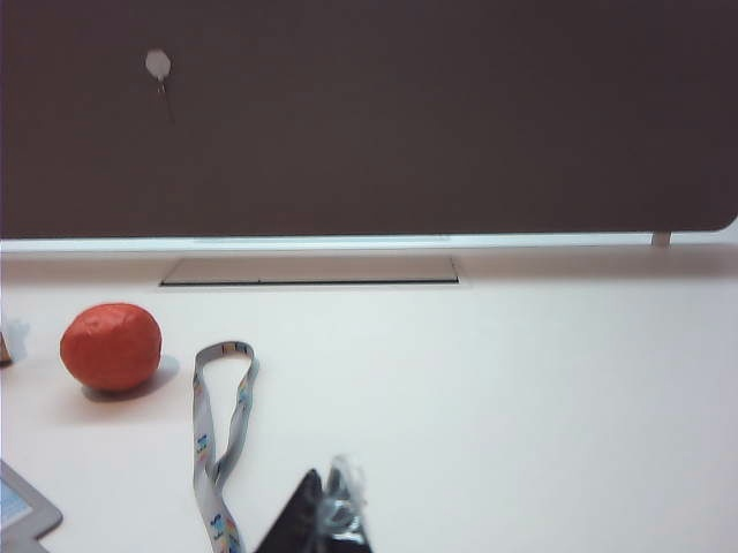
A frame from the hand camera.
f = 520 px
Operator: To increase the gap between the lanyard at (219,425) and the ID card at (22,506) by moving only the lanyard at (219,425), do I sweep it left or right in the image?
Robot: Right.
Operator: Suppose a robot drags the lanyard at (219,425) a little to the left. Relative to the image, is that away from the centre or toward the centre?
Robot: Away from the centre.
